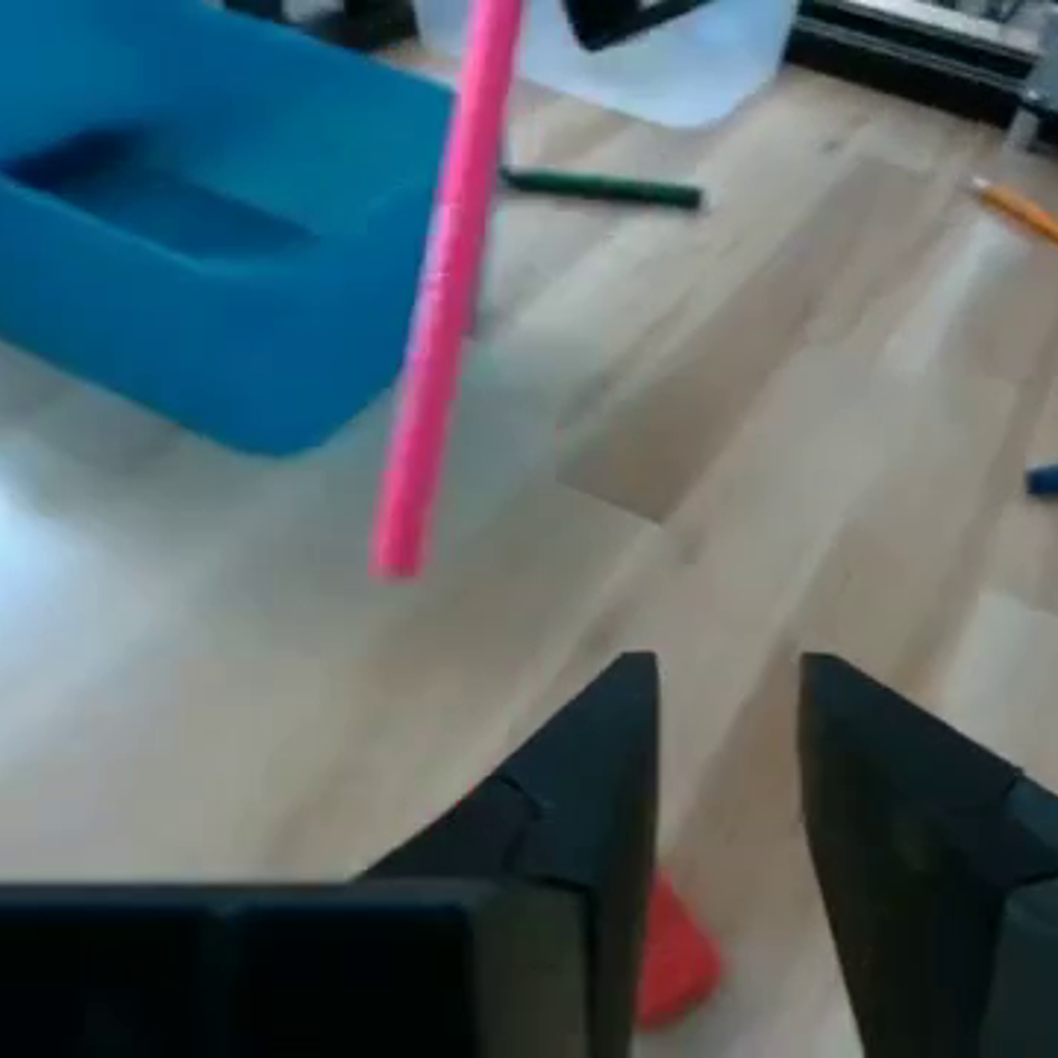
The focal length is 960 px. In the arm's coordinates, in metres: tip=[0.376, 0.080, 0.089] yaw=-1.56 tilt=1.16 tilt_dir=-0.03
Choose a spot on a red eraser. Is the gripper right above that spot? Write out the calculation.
Red eraser: at (674, 947)
Where the gripper would land: (650, 1033)
Gap right in the picture ≈ 0.004 m
Gap up in the picture ≈ 0.015 m
Picture right, in the arm's axes = (cos(yaw), sin(yaw)) = (cos(-1.56), sin(-1.56)) = (0.011, -1.000)
Picture up, in the arm's axes = (-sin(yaw), cos(yaw)) = (1.000, 0.011)
Move = gap right * picture right + gap up * picture up = 0.004 * (0.011, -1.000) + 0.015 * (1.000, 0.011) = (0.015, -0.004) m
Goal = tip + move = (0.376, 0.080) + (0.015, -0.004) = (0.391, 0.076) m
Length of the move = sqrt(0.015^2 + (-0.004)^2) = 0.016 m
Lined up (within 0.02 m)? 0.016 < 0.02, so yes
